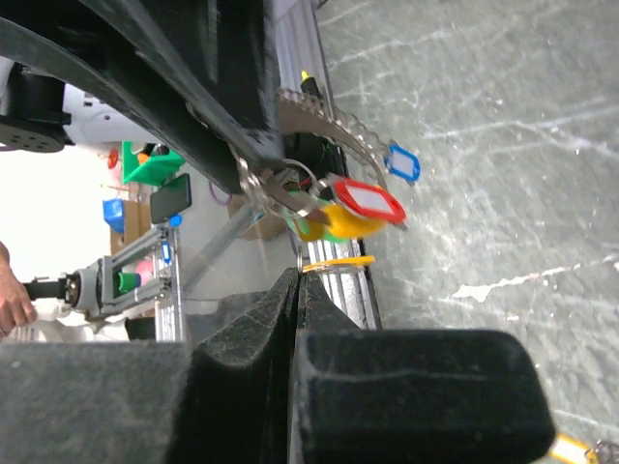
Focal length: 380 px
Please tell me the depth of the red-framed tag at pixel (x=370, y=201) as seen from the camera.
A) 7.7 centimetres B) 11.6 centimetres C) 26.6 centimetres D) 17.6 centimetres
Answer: D
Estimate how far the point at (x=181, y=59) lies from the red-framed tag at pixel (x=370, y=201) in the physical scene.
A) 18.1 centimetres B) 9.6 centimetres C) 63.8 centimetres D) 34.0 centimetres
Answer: B
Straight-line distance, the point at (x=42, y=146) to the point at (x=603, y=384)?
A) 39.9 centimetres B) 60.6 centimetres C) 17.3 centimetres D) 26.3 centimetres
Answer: B
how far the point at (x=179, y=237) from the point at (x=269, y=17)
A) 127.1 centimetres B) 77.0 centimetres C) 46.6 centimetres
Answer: B
